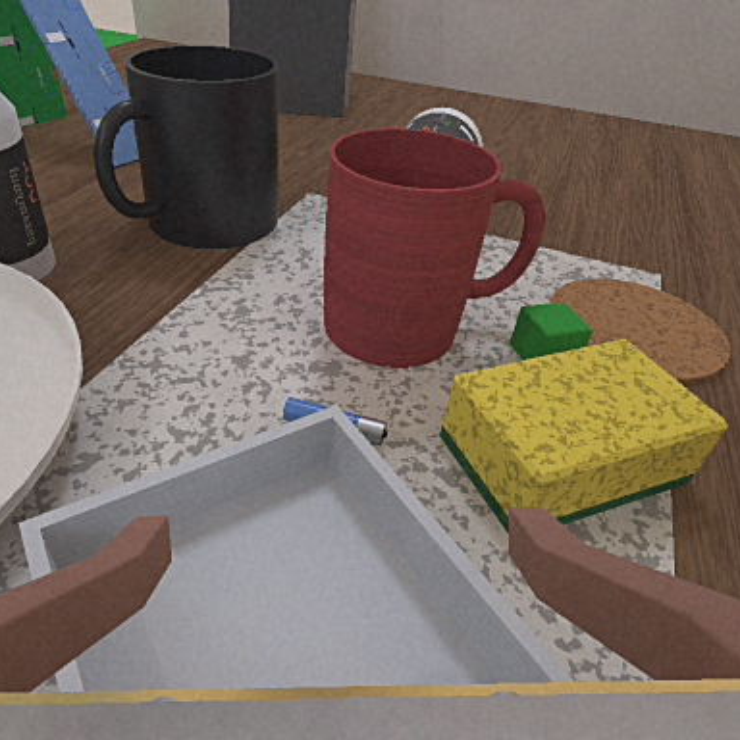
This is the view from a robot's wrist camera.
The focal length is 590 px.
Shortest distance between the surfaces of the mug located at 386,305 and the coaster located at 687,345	3.6 centimeters
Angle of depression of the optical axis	39°
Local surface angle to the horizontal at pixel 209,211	90°
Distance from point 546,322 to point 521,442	10.0 centimeters
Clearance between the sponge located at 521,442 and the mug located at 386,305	4.3 centimeters
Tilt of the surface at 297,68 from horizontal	75°
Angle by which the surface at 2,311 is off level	29°
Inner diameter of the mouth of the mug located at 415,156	7.2 centimeters
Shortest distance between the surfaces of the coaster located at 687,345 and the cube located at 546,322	0.7 centimeters
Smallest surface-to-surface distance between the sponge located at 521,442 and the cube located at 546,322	2.0 centimeters
